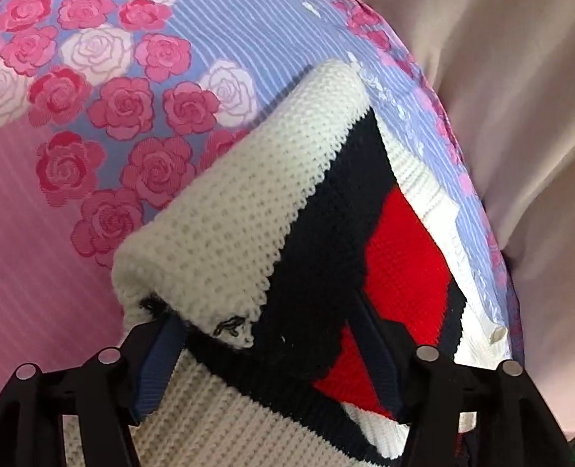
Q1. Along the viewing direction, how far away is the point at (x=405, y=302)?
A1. Looks like 18.1 centimetres.

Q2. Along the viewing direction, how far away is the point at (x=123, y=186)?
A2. Looks like 12.0 centimetres.

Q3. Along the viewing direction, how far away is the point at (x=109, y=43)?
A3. Looks like 11.8 centimetres.

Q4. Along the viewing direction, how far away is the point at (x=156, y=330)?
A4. Looks like 8.4 centimetres.

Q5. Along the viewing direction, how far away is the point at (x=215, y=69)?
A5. Looks like 15.4 centimetres.

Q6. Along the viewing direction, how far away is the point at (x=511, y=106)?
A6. Looks like 26.1 centimetres.

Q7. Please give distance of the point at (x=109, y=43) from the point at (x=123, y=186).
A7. Roughly 8.0 centimetres in a straight line.

